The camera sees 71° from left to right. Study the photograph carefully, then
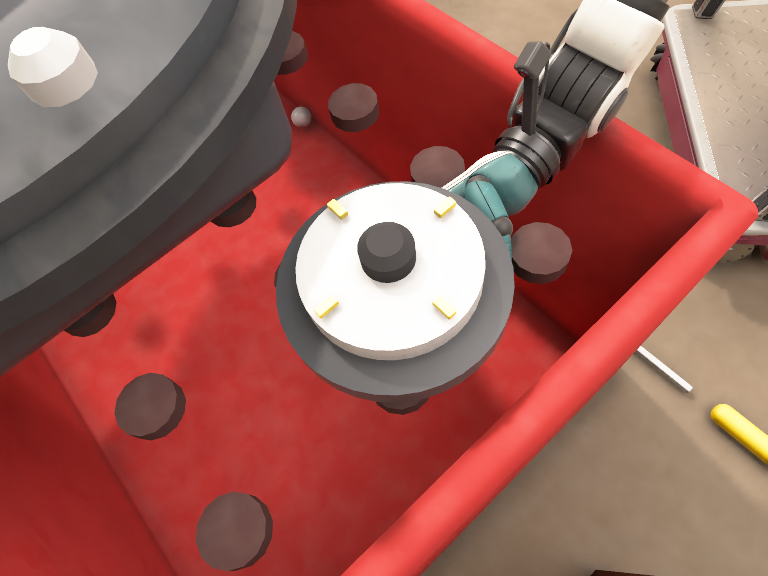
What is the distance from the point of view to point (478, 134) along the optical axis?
2.365ft

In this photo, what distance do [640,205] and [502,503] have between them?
0.512 m

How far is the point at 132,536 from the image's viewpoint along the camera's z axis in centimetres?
77.7

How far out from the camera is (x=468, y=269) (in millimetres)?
407

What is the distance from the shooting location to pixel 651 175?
53.2cm

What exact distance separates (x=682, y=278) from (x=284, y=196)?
0.811m

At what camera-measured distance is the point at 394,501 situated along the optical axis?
32.39 inches

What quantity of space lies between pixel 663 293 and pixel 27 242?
0.479 meters

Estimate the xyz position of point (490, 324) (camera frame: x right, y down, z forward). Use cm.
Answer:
(8.3, 2.8, 41.8)

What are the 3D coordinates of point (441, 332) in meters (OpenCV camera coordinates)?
(0.042, 0.032, 0.390)

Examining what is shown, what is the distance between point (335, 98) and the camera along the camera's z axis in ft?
1.890

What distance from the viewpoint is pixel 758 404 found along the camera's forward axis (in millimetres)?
865

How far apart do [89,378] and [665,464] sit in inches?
38.98

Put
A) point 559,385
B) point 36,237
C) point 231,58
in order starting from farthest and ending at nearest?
point 559,385 → point 231,58 → point 36,237

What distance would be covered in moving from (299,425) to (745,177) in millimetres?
842

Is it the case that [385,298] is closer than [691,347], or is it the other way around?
[385,298]

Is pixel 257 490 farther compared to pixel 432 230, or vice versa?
pixel 257 490

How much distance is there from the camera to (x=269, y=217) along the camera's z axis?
3.566 ft

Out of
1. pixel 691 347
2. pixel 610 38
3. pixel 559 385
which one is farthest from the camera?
pixel 691 347

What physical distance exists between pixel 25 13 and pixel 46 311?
0.724 feet

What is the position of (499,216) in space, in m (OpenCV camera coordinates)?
(0.101, -0.063, 0.469)

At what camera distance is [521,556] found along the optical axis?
806 mm

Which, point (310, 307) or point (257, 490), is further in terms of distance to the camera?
point (257, 490)
